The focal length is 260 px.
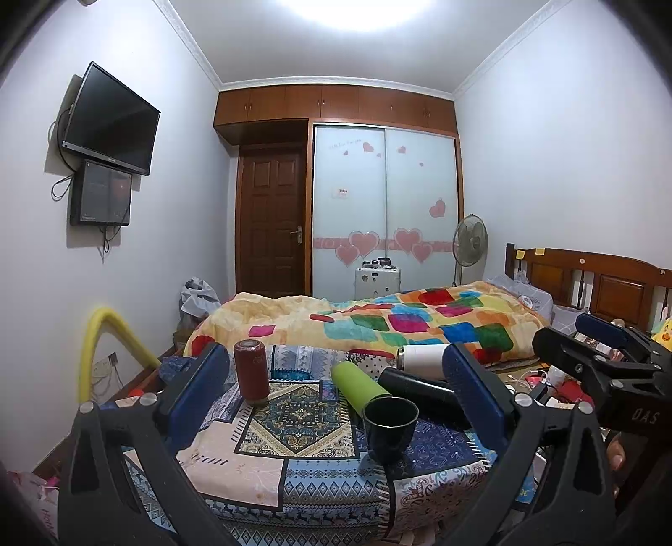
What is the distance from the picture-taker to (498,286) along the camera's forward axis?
1327 millimetres

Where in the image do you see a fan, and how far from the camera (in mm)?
(470, 243), 1880 mm

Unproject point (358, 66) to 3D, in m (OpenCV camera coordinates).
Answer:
(0.201, -1.940, 1.887)

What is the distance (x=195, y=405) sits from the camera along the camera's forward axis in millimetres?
72

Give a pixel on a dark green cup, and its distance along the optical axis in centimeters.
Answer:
[389,428], 26.0 centimeters

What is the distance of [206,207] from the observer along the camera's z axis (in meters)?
2.247

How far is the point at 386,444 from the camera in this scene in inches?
10.51

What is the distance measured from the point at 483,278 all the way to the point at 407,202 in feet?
3.302

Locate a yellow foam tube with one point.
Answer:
(106,316)

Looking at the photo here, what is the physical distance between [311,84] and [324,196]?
122.9 cm

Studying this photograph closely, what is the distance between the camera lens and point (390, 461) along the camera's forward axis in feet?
0.914

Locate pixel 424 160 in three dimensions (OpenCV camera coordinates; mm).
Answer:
(866, -1098, 2304)

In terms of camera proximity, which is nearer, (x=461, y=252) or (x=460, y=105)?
(x=461, y=252)

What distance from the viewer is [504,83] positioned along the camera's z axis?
4.293 ft

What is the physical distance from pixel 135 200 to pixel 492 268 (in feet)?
8.706

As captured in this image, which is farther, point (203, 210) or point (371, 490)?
point (203, 210)

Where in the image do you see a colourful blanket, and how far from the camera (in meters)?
(378,323), 0.978 meters

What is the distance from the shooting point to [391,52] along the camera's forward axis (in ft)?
5.279

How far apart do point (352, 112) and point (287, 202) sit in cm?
125.9

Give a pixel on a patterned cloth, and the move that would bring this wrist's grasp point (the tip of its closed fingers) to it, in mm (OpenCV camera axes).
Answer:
(293, 474), offset (-58, 240, 133)

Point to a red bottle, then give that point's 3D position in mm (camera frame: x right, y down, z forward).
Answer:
(251, 371), at (-153, 180, 420)

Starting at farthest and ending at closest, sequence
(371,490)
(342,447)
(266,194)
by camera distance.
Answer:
(266,194), (342,447), (371,490)

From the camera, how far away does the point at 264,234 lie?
291.0 cm
